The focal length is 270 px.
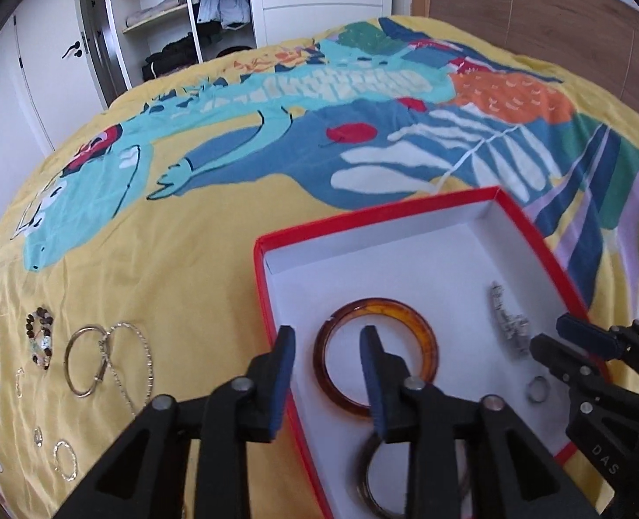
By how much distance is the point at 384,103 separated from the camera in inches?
13.56

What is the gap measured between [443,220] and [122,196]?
372 mm

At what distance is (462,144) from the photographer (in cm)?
27.7

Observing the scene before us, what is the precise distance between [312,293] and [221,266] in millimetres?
74

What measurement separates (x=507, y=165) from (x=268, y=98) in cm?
37.5

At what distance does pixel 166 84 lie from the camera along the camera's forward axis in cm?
61.4

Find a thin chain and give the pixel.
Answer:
(130, 362)

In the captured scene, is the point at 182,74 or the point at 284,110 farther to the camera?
the point at 182,74

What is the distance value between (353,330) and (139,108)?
29.50 inches

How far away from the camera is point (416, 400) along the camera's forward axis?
68 millimetres

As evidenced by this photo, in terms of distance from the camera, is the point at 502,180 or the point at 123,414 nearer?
the point at 123,414

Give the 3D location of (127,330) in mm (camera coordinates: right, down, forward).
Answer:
(-157, 57, 173)

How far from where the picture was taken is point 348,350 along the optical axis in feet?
0.514

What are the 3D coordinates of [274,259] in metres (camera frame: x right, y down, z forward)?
(-0.030, 0.000, 0.177)

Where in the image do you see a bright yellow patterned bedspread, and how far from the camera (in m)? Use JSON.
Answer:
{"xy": [157, 240], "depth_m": 0.222}

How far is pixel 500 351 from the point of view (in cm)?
14.6

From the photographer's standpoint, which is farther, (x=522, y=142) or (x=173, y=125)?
(x=173, y=125)

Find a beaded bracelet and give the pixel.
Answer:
[41,338]

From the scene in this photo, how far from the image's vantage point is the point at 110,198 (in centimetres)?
28.1

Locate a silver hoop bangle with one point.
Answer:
[87,360]

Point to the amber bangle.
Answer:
(425,338)

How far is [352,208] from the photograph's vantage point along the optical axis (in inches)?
8.83
